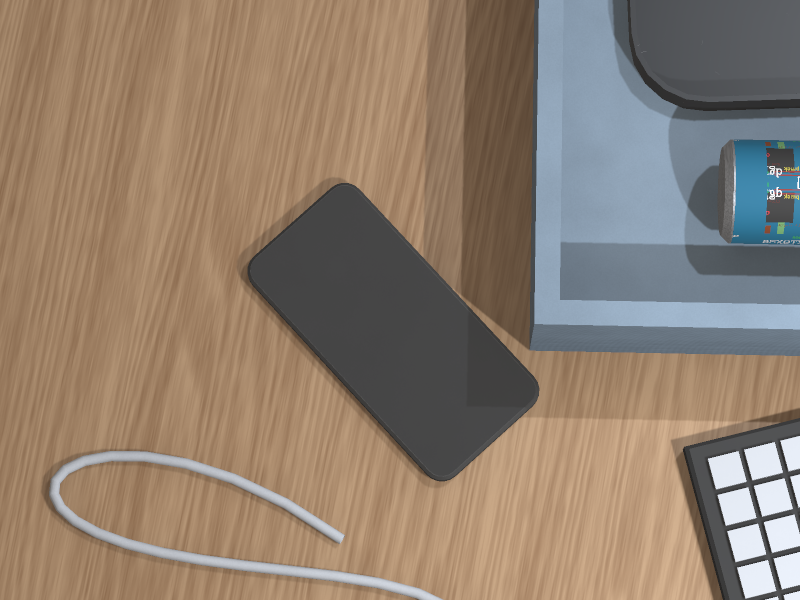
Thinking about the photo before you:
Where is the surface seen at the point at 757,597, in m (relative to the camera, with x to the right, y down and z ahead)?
(0.180, 0.150, 1.755)

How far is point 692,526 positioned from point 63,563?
1.052 feet

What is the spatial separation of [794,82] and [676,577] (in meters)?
0.265

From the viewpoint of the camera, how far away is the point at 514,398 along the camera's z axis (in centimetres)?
178.1

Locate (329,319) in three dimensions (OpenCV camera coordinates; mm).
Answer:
(-36, 10, 1789)

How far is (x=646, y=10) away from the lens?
182.1cm

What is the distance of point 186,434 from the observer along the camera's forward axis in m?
1.786

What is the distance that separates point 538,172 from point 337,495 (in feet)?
0.646

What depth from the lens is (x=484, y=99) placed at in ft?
5.967

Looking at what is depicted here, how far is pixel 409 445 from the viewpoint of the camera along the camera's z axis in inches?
69.93

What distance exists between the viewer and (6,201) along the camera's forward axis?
1810mm

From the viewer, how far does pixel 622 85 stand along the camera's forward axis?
71.52 inches

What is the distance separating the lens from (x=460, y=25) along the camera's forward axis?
1.826 metres

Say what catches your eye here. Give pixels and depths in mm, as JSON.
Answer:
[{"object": "phone", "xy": [393, 331], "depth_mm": 1787}]

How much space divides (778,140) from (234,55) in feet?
0.942
